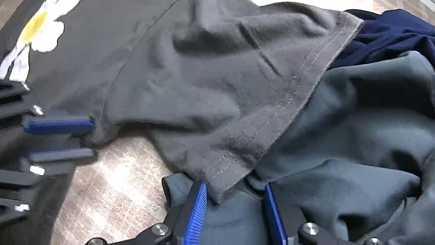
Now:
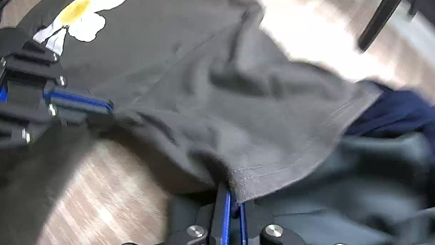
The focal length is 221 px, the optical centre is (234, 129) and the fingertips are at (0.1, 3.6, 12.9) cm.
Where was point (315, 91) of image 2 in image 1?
[291, 31]
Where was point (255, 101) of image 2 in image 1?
[228, 56]
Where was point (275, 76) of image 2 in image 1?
[244, 25]
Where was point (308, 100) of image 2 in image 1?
[285, 41]
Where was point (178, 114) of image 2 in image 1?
[151, 92]
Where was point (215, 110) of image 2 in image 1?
[189, 77]
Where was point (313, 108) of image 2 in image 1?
[292, 48]
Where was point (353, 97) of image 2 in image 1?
[334, 29]
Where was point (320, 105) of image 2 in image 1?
[299, 44]
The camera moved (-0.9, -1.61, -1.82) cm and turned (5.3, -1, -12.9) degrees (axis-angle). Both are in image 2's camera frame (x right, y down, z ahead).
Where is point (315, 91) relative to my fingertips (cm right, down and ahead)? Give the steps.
In image 1: (291, 31)
Lens distortion: too large to triangulate
Depth by eye ≈ 16.5 cm
Right of the camera ≈ 6.4 cm
Down from the camera ≈ -3.0 cm
From the fingertips = (right, down, depth) - fingertips = (6.4, -3.0, 16.5) - (0.1, 3.6, 12.9) = (6.3, -6.6, 3.6) cm
Would closing now pinch that exact spot? no
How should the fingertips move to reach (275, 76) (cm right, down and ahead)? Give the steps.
In image 1: (244, 25)
Lens distortion: too large to triangulate
Depth by eye ≈ 17.7 cm
Right of the camera ≈ 3.3 cm
Down from the camera ≈ -4.4 cm
From the fingertips = (right, down, depth) - fingertips = (3.3, -4.4, 17.7) - (0.1, 3.6, 12.9) = (3.2, -8.0, 4.8) cm
Would closing now pinch that exact spot? no
